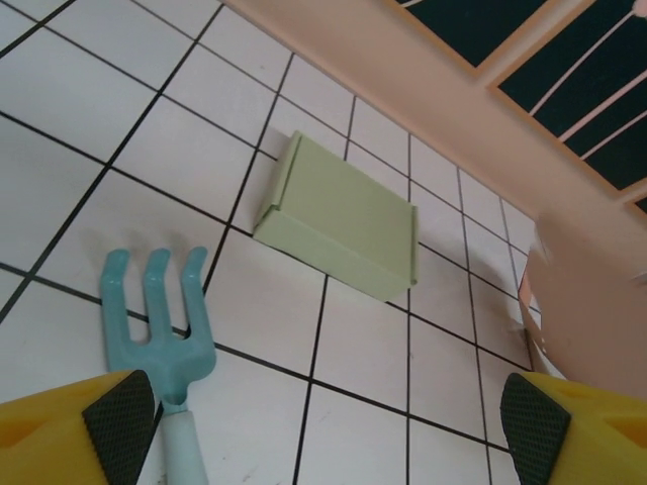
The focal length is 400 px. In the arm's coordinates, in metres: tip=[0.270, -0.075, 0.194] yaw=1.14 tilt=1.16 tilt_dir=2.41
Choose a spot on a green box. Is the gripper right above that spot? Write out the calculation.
Green box: at (327, 214)
Going straight down, the gripper lands at: (137, 465)
Error right in the image ≈ 0.098 m
Error up in the image ≈ 0.192 m
Image right, in the arm's axes = (cos(yaw), sin(yaw)) = (cos(1.14), sin(1.14)) = (0.418, 0.909)
Image up, in the arm's axes = (-sin(yaw), cos(yaw)) = (-0.909, 0.418)
Move = error right × image right + error up × image up = 0.098 × (0.418, 0.909) + 0.192 × (-0.909, 0.418) = (-0.134, 0.169) m
New position = tip + move = (0.270, -0.075) + (-0.134, 0.169) = (0.136, 0.094) m
Distance to move = √((-0.134)² + 0.169²) = 0.216 m
Lined up (within 0.02 m)? 0.216 ≥ 0.02, so no
